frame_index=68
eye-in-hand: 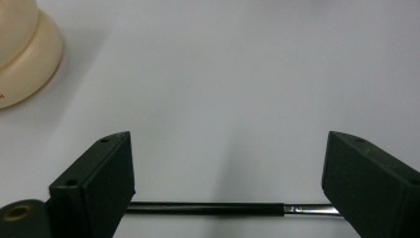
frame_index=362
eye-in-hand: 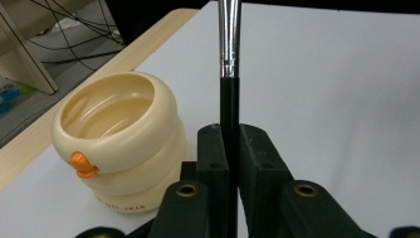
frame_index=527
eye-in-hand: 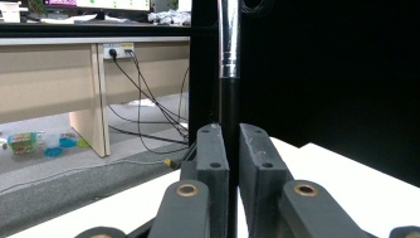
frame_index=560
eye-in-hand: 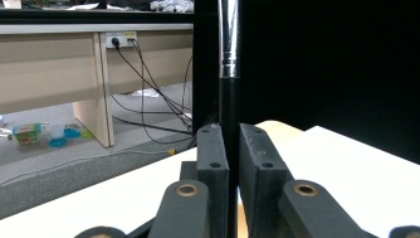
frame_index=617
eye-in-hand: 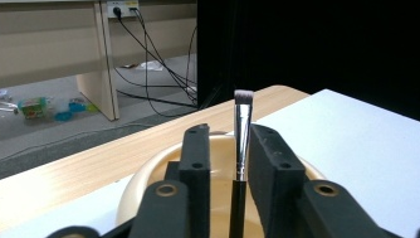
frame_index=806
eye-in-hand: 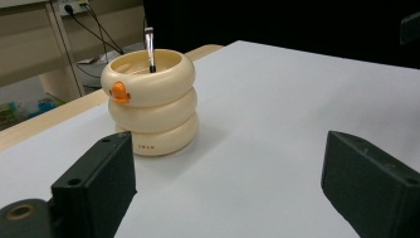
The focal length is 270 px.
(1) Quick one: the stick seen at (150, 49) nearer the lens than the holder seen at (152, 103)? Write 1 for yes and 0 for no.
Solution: 0
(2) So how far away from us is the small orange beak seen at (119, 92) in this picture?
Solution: 26.2 centimetres
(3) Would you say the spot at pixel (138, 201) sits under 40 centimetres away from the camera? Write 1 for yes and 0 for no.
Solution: 1
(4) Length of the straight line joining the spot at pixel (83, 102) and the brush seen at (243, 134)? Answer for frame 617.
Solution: 196.3 centimetres
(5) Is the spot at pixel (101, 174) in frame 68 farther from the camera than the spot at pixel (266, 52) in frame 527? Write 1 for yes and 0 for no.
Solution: 0
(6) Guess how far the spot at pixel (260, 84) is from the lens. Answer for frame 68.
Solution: 20.4 centimetres
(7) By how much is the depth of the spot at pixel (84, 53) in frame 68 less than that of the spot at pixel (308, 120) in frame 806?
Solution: 13.2 centimetres
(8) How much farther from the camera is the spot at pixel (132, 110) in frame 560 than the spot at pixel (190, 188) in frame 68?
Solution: 203.6 centimetres
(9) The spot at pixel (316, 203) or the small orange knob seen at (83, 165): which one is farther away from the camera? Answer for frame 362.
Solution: the small orange knob seen at (83, 165)
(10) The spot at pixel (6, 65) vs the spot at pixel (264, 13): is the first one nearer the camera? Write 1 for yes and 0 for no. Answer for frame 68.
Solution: 1
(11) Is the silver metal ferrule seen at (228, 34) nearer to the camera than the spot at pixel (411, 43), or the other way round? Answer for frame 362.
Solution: the silver metal ferrule seen at (228, 34)
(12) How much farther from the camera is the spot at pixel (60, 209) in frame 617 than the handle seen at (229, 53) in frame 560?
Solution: 12.1 centimetres
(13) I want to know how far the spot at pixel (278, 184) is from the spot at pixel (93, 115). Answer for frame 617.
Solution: 185.6 centimetres
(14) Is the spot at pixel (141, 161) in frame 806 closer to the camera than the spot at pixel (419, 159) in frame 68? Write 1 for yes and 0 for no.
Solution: 0
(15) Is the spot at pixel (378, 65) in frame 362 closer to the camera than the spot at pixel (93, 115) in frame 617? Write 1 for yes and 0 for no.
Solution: 1
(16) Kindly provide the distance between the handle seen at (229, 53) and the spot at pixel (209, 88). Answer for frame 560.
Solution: 126.3 centimetres
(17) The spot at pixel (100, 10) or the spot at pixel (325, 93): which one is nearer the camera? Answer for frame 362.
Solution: the spot at pixel (325, 93)
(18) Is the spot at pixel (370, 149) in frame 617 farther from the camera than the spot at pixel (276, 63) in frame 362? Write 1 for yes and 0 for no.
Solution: 0
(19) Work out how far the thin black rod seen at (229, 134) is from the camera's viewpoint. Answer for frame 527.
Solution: 10.6 centimetres
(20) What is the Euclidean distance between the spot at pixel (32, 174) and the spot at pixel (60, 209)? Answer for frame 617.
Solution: 9.5 centimetres
